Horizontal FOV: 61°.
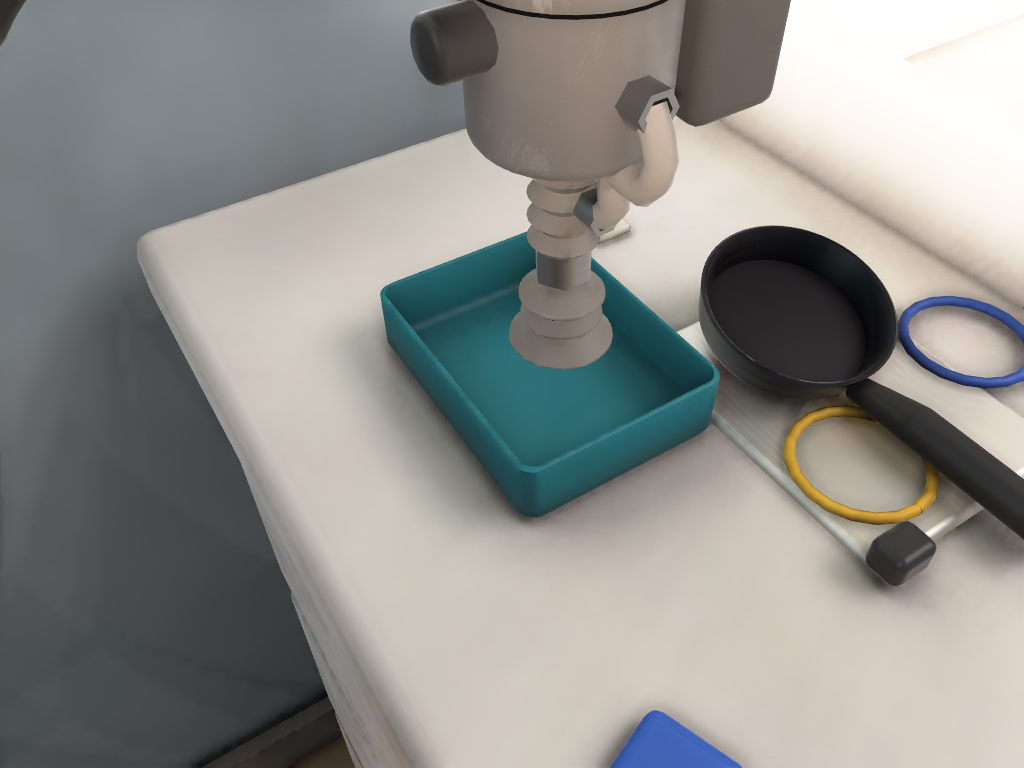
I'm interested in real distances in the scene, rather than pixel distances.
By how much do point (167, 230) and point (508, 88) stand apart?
1.683ft

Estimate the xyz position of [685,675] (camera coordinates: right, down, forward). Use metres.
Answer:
(0.073, 0.123, 0.367)

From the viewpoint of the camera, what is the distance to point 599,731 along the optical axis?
351mm

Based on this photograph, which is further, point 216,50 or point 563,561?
point 216,50

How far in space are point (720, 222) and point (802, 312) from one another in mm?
123

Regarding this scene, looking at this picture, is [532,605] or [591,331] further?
[532,605]

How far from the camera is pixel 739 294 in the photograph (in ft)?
1.637

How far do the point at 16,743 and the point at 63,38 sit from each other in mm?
764

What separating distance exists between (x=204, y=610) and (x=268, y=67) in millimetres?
615

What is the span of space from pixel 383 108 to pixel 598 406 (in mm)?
368

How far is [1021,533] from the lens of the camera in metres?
0.393

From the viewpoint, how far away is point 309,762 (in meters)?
1.241

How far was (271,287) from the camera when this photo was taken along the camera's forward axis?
21.79 inches

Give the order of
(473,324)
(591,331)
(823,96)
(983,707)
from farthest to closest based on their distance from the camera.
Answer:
1. (823,96)
2. (473,324)
3. (983,707)
4. (591,331)

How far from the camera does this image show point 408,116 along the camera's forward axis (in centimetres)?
72.7

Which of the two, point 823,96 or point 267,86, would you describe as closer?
point 823,96

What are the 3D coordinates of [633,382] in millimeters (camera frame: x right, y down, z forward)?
(68, -1, 485)

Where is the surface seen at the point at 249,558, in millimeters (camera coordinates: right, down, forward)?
(-291, 193, 962)

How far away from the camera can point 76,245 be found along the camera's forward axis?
64.0 centimetres

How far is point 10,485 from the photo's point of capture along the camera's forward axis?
0.736m

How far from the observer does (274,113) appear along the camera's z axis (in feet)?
2.168

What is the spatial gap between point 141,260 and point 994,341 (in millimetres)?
545

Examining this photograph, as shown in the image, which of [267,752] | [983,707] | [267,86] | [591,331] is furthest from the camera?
[267,752]
